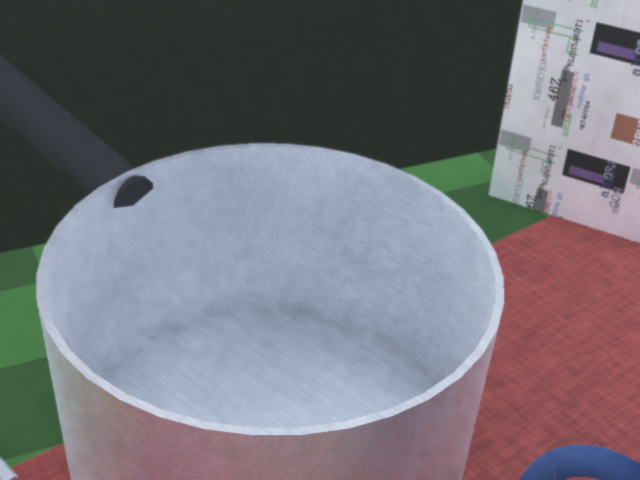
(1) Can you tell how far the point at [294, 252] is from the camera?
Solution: approximately 47.2 centimetres
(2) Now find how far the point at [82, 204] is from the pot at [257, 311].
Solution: approximately 12.2 centimetres
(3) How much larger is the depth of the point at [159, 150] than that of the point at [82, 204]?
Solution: approximately 52.8 centimetres
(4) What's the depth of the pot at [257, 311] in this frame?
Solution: approximately 49.1 centimetres
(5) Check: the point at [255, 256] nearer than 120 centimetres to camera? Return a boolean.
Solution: true
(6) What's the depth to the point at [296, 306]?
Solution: approximately 49.0 centimetres
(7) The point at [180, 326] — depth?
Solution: approximately 48.0 centimetres
